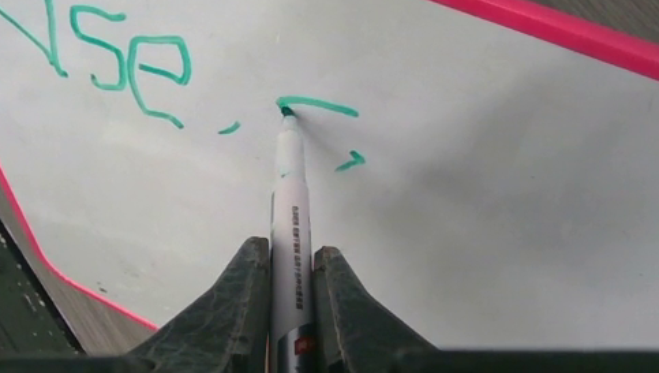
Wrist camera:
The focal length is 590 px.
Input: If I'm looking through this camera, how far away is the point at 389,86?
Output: It's roughly 15.9 cm from the lens.
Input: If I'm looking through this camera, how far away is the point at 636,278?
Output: It's roughly 16.9 cm from the lens.
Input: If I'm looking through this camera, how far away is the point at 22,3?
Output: It's roughly 20.4 cm from the lens.
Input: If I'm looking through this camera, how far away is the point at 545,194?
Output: It's roughly 16.2 cm from the lens.
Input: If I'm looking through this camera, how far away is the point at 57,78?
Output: It's roughly 22.6 cm from the lens.
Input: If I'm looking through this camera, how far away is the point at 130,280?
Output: It's roughly 34.2 cm from the lens.
